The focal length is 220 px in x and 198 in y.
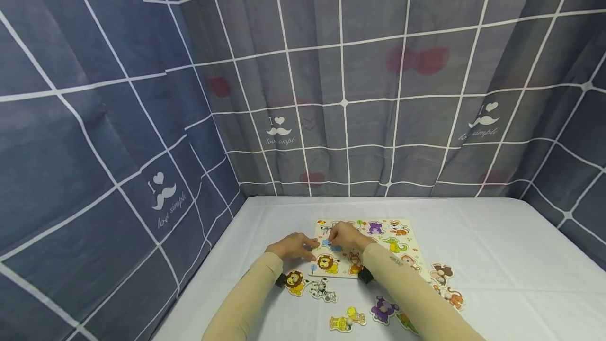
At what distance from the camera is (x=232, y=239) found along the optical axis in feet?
2.412

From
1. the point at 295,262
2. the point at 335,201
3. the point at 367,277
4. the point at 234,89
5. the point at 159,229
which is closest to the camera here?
the point at 159,229

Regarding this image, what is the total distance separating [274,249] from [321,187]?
1.272ft

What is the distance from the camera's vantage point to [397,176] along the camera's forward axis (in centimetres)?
76.3

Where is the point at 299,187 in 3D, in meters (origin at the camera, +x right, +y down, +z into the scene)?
(-0.026, 0.079, 0.884)

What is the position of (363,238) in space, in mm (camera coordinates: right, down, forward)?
(142, 188, 539)

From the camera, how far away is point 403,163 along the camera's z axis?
0.730m

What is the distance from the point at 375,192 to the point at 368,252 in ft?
1.263

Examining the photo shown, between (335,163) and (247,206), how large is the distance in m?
0.408

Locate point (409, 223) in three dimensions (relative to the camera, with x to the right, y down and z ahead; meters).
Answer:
(0.327, 0.185, 0.691)

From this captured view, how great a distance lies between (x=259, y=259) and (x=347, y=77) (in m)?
0.574

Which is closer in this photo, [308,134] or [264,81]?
[264,81]

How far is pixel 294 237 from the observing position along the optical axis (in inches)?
23.70

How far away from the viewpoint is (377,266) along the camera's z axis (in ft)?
1.509

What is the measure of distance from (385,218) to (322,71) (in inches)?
21.43

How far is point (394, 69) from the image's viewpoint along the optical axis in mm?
582

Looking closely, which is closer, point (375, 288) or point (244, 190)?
point (375, 288)

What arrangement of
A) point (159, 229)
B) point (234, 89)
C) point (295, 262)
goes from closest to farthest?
point (159, 229) → point (295, 262) → point (234, 89)

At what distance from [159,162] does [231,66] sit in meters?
0.377

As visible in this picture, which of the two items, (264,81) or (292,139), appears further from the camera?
(292,139)

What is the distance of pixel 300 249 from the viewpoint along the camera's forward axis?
0.584 m

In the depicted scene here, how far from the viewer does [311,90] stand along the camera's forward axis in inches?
25.43

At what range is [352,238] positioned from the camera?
56.0 cm
